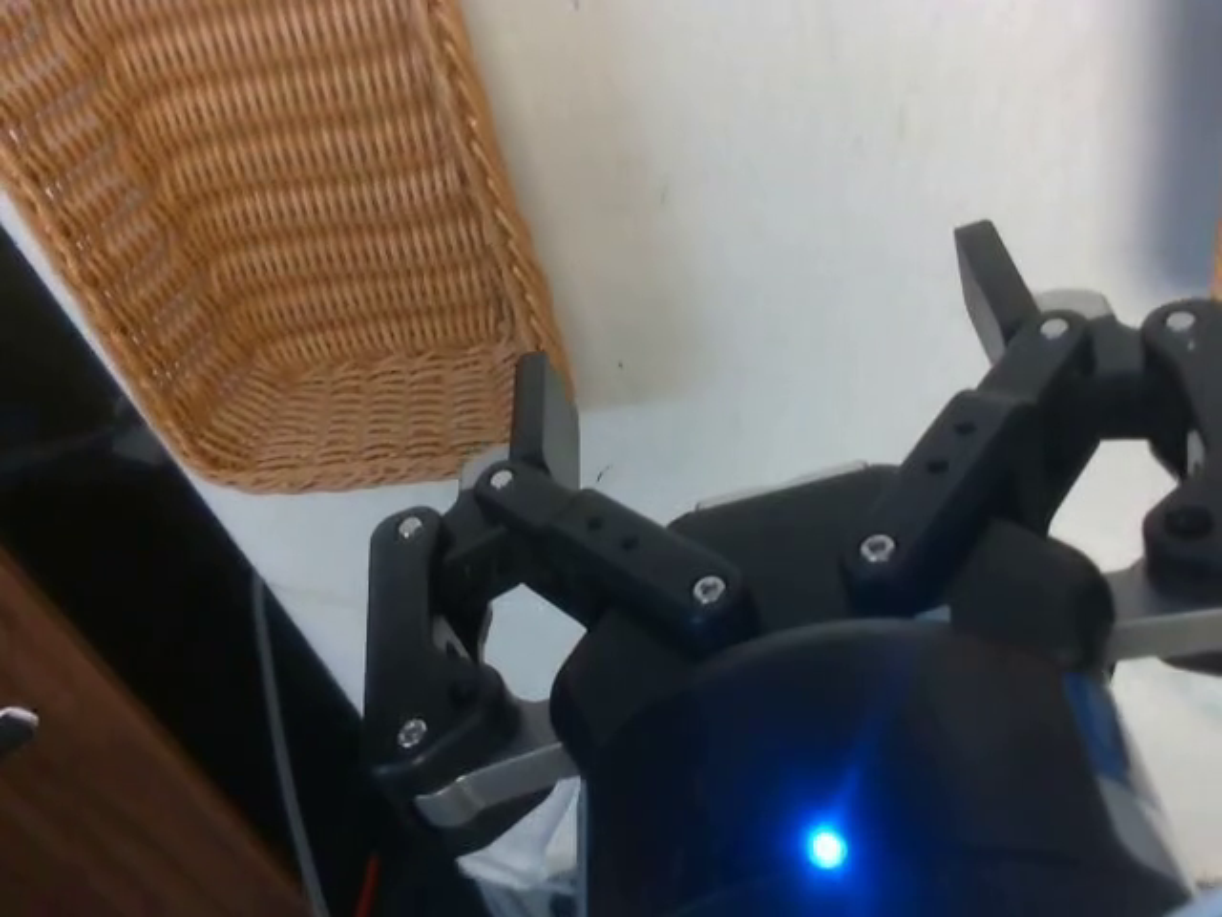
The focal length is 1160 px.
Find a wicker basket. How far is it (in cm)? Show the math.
Location: (260, 186)
Edges: (44, 245), (529, 245)
Span in pixels = 529 - 44 = 485 px
True span: about 20.1 cm
Distance = focal length * true span / span in pixels = 1160 * 20.1 / 485 = 48.1 cm
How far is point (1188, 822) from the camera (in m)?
0.776
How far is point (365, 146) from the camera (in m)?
0.485
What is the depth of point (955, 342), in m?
0.534
